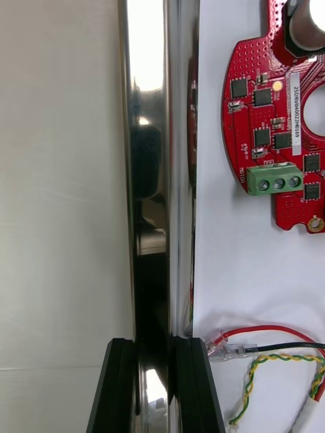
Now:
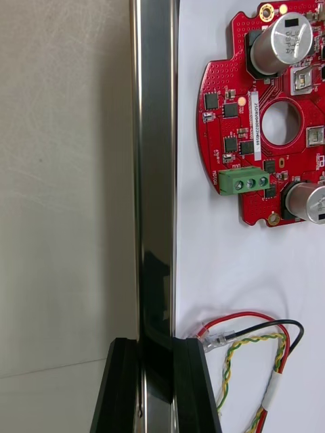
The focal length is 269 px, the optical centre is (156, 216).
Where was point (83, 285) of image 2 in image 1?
out of view
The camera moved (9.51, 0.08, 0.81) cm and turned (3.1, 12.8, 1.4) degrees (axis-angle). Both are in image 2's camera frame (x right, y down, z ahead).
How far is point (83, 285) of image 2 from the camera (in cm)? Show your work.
In image 1: out of view, so can't triangulate
Depth by eye ~ 13.7 cm
